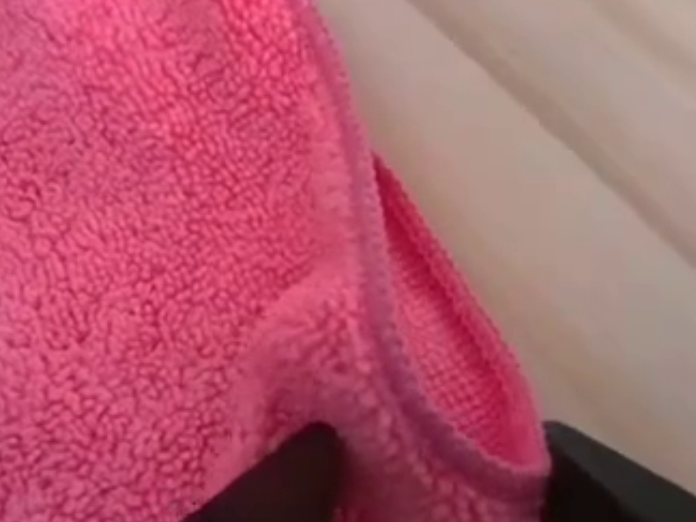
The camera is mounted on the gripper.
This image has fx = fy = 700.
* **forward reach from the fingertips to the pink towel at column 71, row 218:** 4 centimetres
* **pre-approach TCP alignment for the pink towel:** 7 centimetres left, then 3 centimetres up
